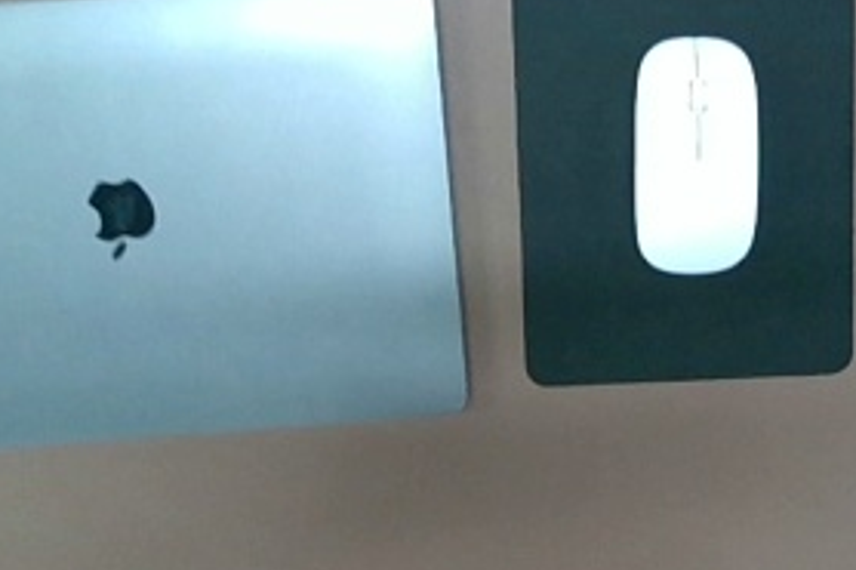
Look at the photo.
[request] Which object, the laptop or the mouse, has the smaller real-world dimensions?
[reply] the mouse
[request] If the mouse were picked up and set down at the laptop, which way would it have moved across the image: left or right?
[reply] left
[request] Which way does the mouse have to go in the picture to reach the laptop? Up or down?
[reply] down
